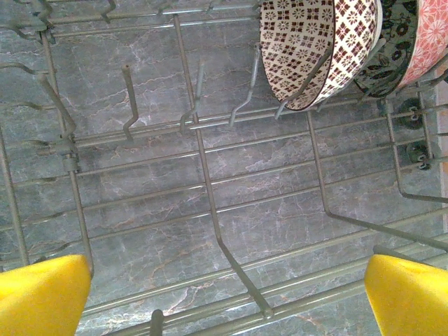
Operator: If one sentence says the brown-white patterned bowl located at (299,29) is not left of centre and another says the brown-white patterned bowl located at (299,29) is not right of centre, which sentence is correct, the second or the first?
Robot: The first
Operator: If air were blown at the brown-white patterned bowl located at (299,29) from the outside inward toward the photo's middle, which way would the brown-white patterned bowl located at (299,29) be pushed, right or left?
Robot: Left
